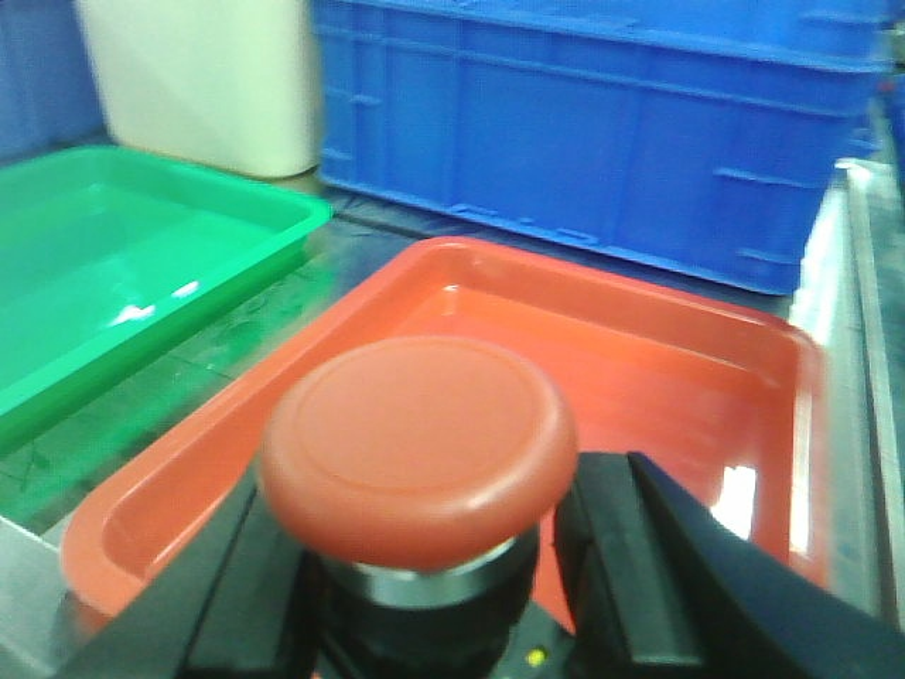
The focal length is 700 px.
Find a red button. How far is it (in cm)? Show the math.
Location: (416, 451)
Opposite edges: (260, 453), (576, 453)
Apparent size = 576 - 260 = 316 px
Physical size ≈ 3.8 cm
Depth = focal length * physical size / apparent size = 700 * 3.8 / 316 = 8.4 cm
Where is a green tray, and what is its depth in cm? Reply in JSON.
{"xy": [127, 246], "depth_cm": 50.9}
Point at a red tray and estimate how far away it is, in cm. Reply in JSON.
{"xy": [699, 382], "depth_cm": 40.6}
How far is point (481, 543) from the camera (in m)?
0.075
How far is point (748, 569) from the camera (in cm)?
7.8
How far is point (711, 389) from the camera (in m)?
0.401
